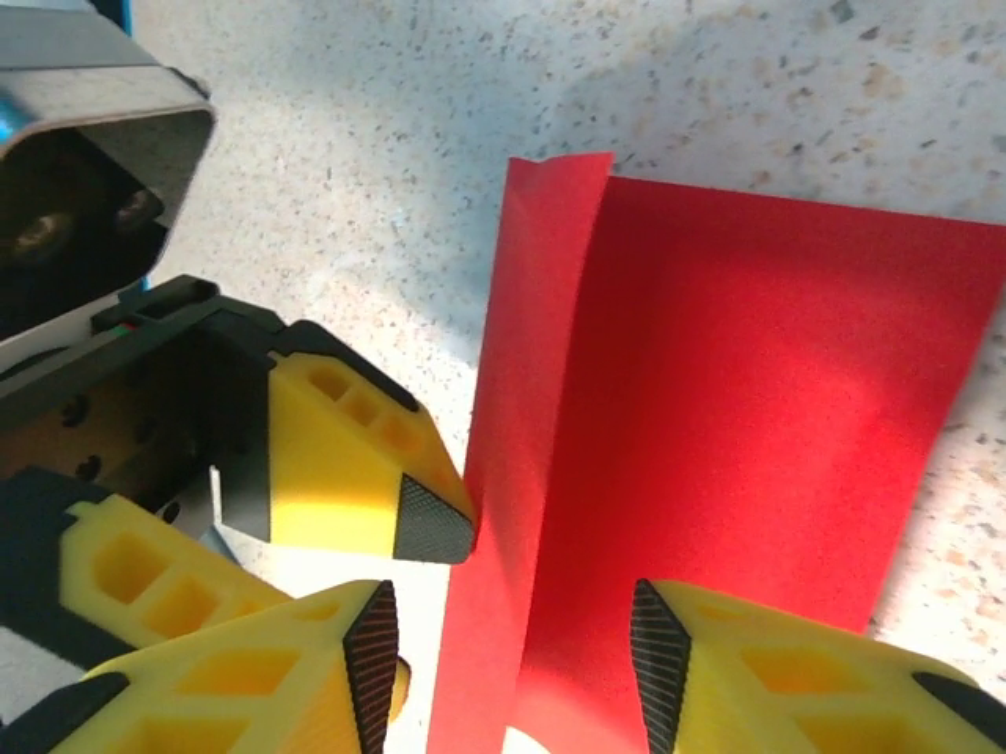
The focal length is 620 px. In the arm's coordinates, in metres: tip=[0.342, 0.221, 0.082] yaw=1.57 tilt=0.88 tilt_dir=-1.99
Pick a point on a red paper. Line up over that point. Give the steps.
Red paper: pixel (720, 376)
Going straight down, the gripper lands at: (746, 503)
Offset right in the image ≈ -0.007 m
Offset up in the image ≈ 0.028 m
Image right, in the arm's axes = (cos(yaw), sin(yaw)) = (cos(1.57), sin(1.57)) = (0.001, 1.000)
Image up, in the arm's axes = (-sin(yaw), cos(yaw)) = (-1.000, 0.001)
Move = offset right * image right + offset up * image up = -0.007 * (0.001, 1.000) + 0.028 * (-1.000, 0.001) = (-0.028, -0.007) m
Target = tip + move = (0.342, 0.221) + (-0.028, -0.007) = (0.314, 0.214) m
Length of the move = sqrt((-0.028)^2 + (-0.007)^2) = 0.029 m
Lined up to begin with (within 0.02 m)? 0.029 >= 0.02, so no
